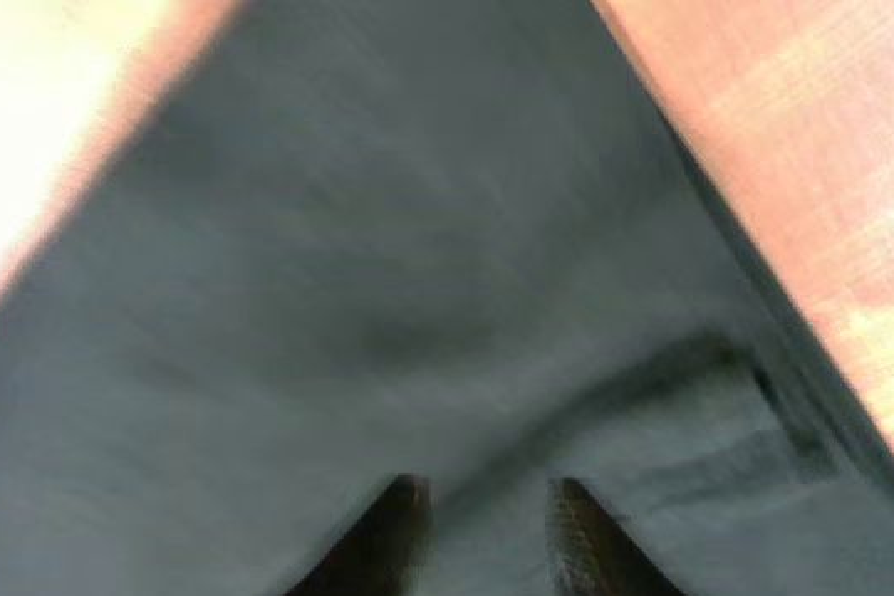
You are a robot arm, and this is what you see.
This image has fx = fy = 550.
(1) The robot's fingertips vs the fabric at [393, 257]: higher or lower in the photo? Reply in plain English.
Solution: The robot's fingertips are lower in the photo.
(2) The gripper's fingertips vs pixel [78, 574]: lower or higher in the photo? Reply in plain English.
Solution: In the photo, the gripper's fingertips appear higher than pixel [78, 574].
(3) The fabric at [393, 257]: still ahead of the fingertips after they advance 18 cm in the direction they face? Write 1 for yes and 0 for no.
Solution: 0
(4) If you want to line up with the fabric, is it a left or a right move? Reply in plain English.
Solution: To bring the tool in line with the fabric, nudge it left.
